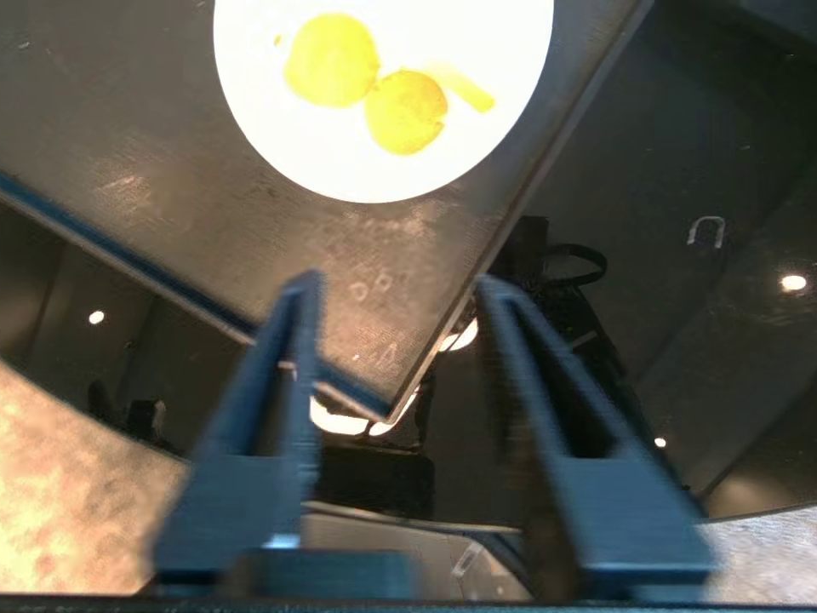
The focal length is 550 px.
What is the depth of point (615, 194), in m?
0.231
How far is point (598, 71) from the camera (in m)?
0.210
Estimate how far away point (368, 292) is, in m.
0.257
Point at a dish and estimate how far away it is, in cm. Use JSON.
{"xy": [355, 161], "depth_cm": 22.8}
